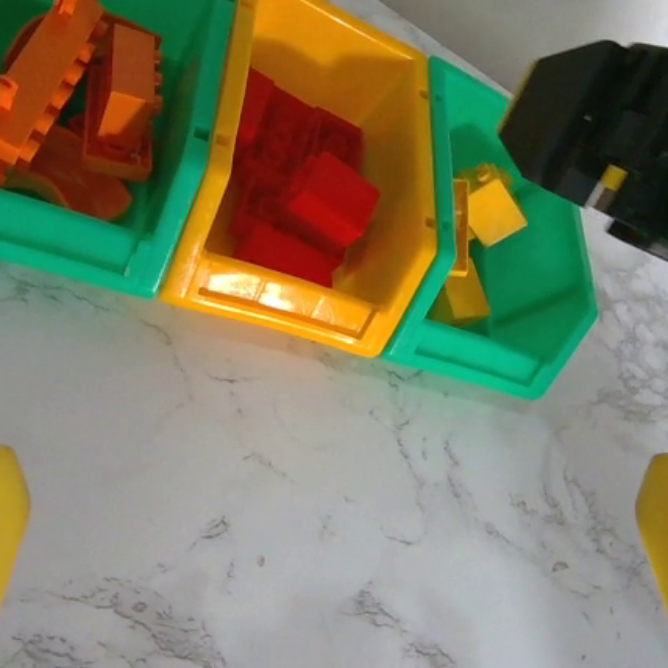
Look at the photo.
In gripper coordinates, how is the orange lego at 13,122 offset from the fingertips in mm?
131mm left, 11mm up, 178mm forward
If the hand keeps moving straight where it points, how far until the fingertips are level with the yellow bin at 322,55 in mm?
~313mm
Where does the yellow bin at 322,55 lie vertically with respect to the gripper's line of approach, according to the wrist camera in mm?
16mm up
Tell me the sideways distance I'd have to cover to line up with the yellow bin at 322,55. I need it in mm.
9mm left
